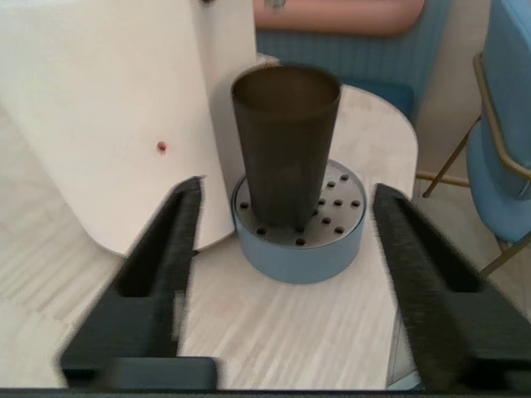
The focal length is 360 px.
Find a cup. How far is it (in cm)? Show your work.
Pixel: (284, 95)
Opposite edges: (276, 226), (288, 66)
Apparent size = √((288 - 276)² + (226 - 66)²) = 160 px
Physical size ≈ 13.5 cm
Depth = focal length · physical size / apparent size = 360 · 13.5 / 160 = 30.4 cm
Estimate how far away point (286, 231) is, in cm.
32.6
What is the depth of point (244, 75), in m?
0.273
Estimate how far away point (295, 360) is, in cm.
29.2
